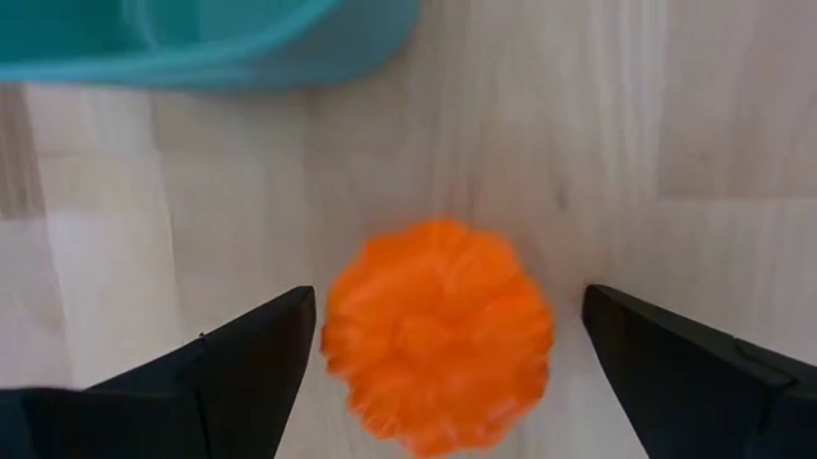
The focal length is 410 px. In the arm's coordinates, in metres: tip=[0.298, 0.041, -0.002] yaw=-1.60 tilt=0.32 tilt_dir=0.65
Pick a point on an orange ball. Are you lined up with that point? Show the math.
Orange ball: pixel (438, 334)
Where the gripper would land: (450, 300)
Gap right in the image ≈ 0.001 m
Gap up in the image ≈ 0.001 m
Image right, in the arm's axes = (cos(yaw), sin(yaw)) = (cos(-1.60), sin(-1.60)) = (-0.029, -1.000)
Image up, in the arm's axes = (-sin(yaw), cos(yaw)) = (1.000, -0.029)
Move = gap right * image right + gap up * image up = 0.001 * (-0.029, -1.000) + 0.001 * (1.000, -0.029) = (0.001, -0.001) m
Goal = tip + move = (0.298, 0.041) + (0.001, -0.001) = (0.299, 0.040) m
Distance to move = sqrt(0.001^2 + (-0.001)^2) = 0.001 m
Lined up (within 0.02 m)? 0.001 < 0.02, so yes
